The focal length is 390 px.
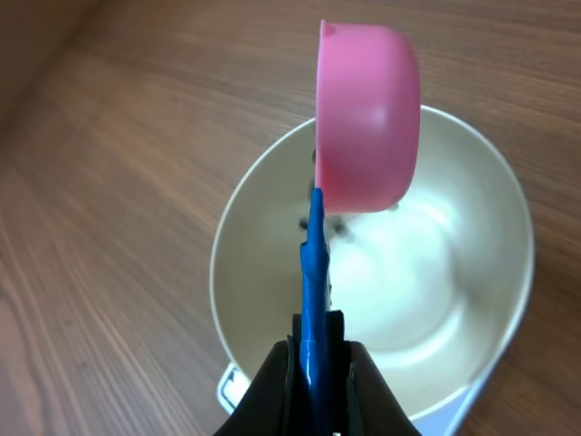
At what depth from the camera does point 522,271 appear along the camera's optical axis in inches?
6.05

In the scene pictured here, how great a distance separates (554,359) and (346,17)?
356 millimetres

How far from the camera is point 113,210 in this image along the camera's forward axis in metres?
0.48

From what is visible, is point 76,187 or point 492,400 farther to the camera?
point 76,187

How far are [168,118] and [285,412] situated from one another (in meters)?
0.48

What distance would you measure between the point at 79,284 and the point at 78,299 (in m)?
0.02

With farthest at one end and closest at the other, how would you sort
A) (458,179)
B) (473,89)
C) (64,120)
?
(64,120)
(473,89)
(458,179)

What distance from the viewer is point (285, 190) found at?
259mm

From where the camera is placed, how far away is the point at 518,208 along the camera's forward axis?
6.32 inches

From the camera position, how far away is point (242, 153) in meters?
0.41

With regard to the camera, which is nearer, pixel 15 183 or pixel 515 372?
pixel 515 372

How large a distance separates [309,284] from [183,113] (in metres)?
0.44

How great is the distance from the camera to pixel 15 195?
0.62 metres

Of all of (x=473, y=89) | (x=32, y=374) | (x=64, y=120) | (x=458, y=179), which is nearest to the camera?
(x=458, y=179)

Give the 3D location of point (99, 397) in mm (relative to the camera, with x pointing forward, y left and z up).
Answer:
(385, 180, -171)

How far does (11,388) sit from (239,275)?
38.4 cm

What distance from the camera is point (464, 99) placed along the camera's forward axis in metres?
0.30

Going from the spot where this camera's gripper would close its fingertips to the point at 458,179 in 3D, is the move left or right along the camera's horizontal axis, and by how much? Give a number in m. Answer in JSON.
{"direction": "right", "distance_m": 0.084}

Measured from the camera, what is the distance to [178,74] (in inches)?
20.38

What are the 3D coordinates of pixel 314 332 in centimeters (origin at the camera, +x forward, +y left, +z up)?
(8.1, -0.5, -2.4)

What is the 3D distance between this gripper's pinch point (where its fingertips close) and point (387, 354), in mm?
148

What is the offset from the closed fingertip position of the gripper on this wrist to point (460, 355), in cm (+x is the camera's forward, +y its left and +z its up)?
(9.7, -7.9, -3.5)

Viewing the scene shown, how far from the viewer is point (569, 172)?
24.5 centimetres

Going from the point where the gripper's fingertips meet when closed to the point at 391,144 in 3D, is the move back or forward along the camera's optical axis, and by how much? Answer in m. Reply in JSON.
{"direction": "forward", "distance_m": 0.027}

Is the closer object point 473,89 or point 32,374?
point 473,89

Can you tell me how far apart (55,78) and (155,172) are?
39.2cm

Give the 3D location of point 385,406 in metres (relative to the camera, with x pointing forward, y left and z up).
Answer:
(0.062, -0.015, -0.030)
